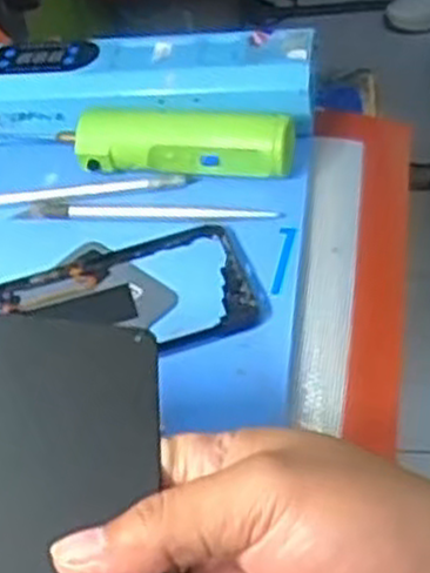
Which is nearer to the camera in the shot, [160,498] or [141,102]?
[160,498]

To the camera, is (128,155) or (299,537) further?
(128,155)

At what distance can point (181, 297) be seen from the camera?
1.460 ft

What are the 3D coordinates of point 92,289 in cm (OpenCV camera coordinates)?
(-6.3, 0.1, 46.0)

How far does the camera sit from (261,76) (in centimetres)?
50.3

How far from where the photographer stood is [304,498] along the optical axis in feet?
0.818

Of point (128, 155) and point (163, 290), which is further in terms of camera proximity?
point (128, 155)

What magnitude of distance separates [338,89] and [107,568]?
38.1 cm

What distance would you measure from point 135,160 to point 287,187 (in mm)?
86

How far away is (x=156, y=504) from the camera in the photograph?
0.258 m

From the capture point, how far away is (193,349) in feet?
1.363

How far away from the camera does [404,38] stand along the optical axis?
211.1 cm

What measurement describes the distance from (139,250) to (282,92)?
0.123 m

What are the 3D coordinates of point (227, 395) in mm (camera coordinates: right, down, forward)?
(5, 48, 408)

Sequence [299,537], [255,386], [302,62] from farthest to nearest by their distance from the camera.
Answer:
[302,62]
[255,386]
[299,537]

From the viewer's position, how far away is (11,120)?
539mm

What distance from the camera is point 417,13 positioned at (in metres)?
2.086

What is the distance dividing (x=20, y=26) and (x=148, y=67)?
1.332ft

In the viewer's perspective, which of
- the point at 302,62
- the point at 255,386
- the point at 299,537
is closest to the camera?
the point at 299,537

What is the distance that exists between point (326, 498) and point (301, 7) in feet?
7.001

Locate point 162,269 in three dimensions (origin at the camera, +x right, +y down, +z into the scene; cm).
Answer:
(-2.7, -0.9, 46.2)

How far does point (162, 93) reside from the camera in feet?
1.682

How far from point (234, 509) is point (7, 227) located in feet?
0.955
